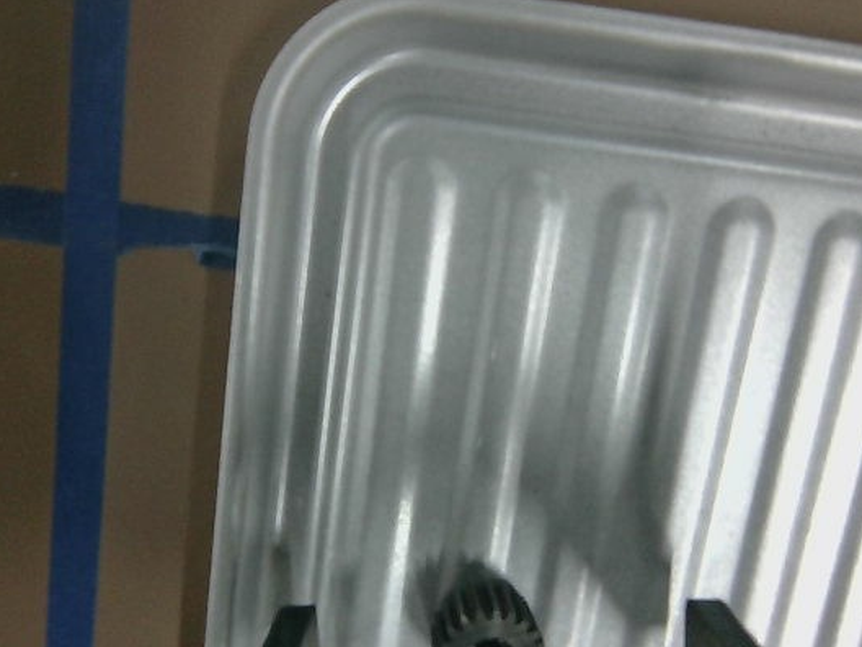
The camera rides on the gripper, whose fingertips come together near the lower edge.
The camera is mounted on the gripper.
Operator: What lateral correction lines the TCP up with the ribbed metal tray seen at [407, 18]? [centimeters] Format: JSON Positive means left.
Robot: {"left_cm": 1.8}
